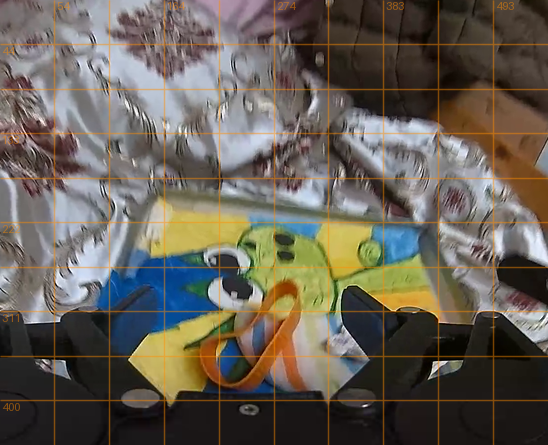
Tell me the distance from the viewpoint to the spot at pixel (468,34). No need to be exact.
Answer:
0.52 m
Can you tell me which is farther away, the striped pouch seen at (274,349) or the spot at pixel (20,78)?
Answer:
the spot at pixel (20,78)
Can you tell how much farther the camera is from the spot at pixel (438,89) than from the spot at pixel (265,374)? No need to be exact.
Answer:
0.34 m
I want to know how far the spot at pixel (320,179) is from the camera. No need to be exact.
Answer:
0.58 m
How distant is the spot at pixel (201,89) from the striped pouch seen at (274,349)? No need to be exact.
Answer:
0.36 m
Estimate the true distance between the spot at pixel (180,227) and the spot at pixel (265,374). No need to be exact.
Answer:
0.21 m
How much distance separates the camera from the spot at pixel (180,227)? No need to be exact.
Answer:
0.42 m
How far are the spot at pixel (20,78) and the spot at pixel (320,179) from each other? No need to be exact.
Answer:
0.47 m
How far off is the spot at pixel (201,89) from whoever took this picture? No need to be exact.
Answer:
0.48 m
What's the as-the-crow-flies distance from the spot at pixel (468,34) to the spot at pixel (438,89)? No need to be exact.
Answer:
0.14 m
